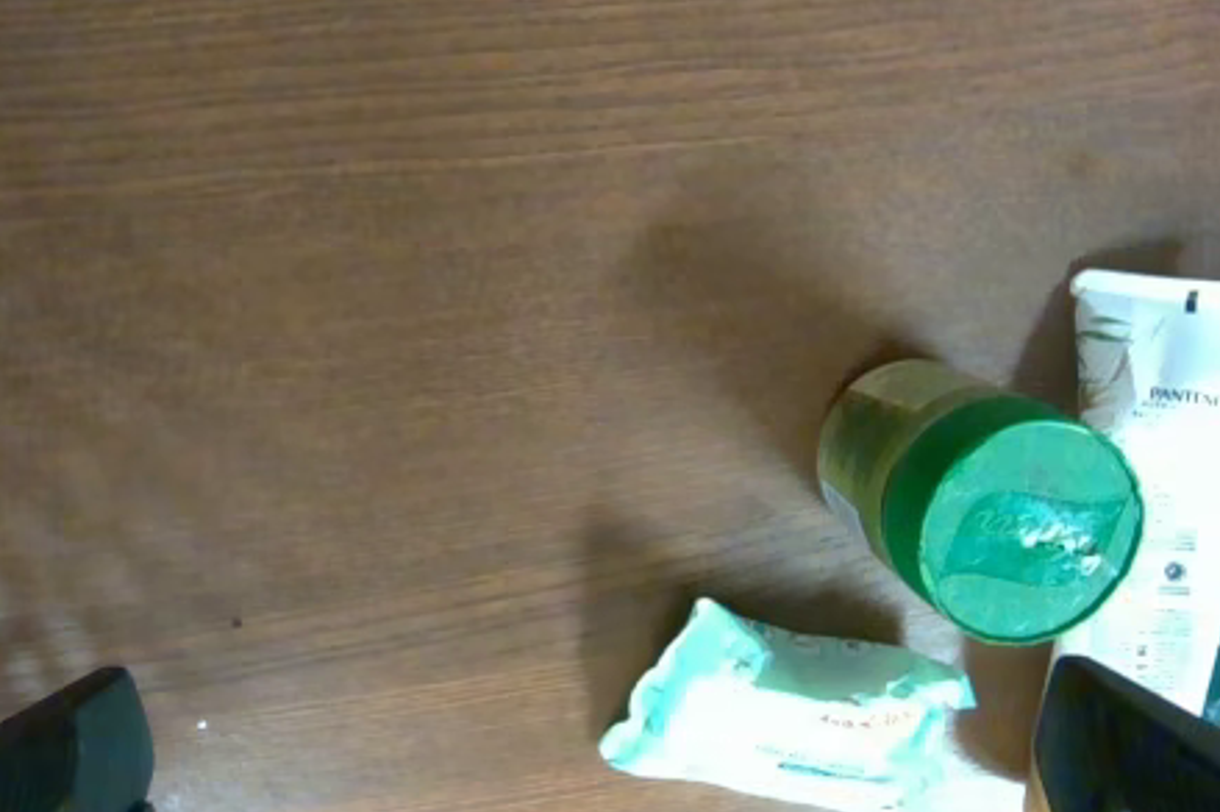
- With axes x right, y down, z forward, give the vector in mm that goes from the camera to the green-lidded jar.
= (101, 26, 239)
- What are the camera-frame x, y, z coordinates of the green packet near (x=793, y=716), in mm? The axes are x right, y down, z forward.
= (64, 107, 300)
